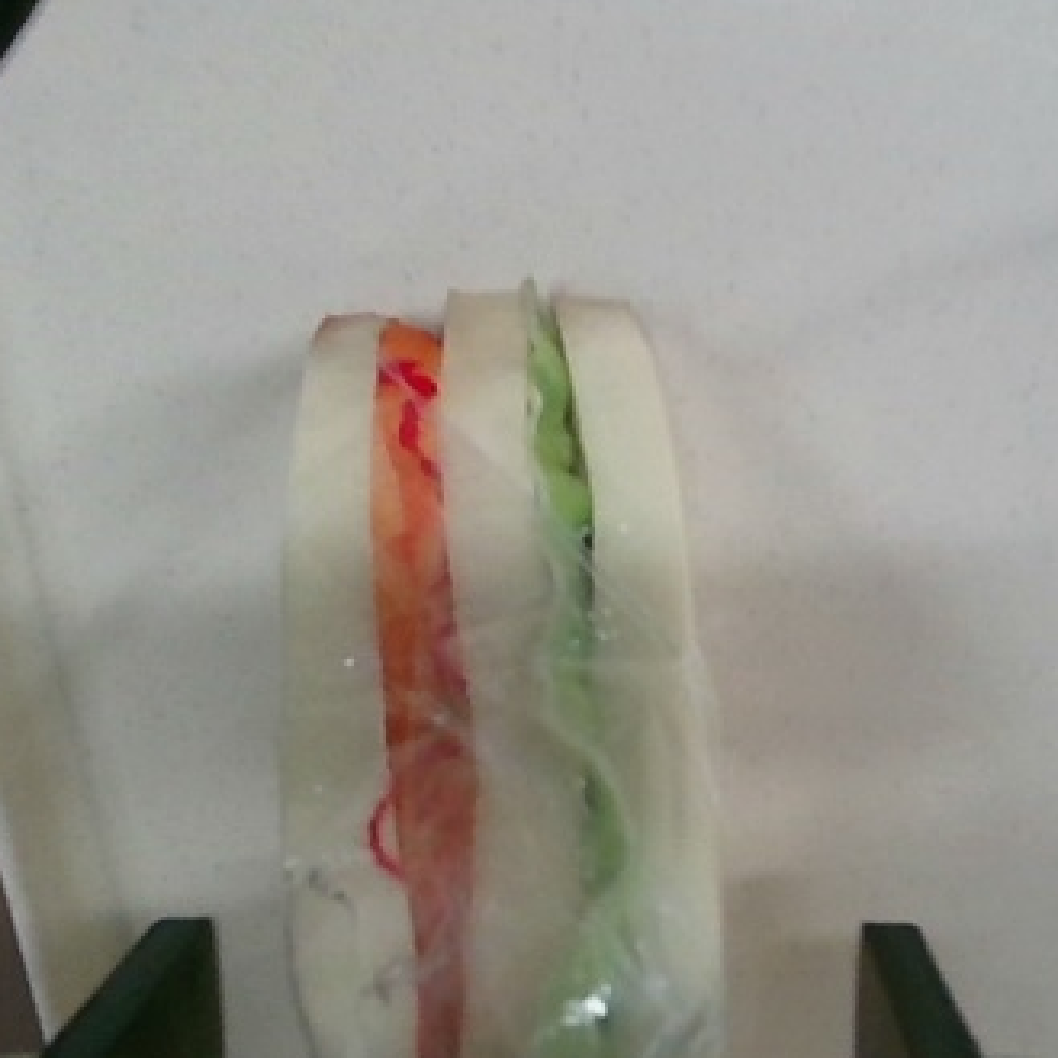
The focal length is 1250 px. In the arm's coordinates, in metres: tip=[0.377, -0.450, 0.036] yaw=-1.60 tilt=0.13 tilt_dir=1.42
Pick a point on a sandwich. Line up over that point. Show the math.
Sandwich: pixel (506, 795)
Going straight down, the gripper lands at: (546, 953)
Offset right in the picture ≈ -0.002 m
Offset up in the picture ≈ 0.025 m
Picture right, in the arm's axes = (cos(yaw), sin(yaw)) = (cos(-1.60), sin(-1.60)) = (-0.029, -1.000)
Picture up, in the arm's axes = (-sin(yaw), cos(yaw)) = (1.000, -0.029)
Move = offset right · picture right + offset up · picture up = -0.002 · (-0.029, -1.000) + 0.025 · (1.000, -0.029) = (0.025, 0.001) m
Goal = tip + move = (0.377, -0.450) + (0.025, 0.001) = (0.402, -0.449) m
Length of the move = √(0.025² + 0.001²) = 0.025 m
Lined up already (within 0.02 m)? 0.025 ≥ 0.02, so no
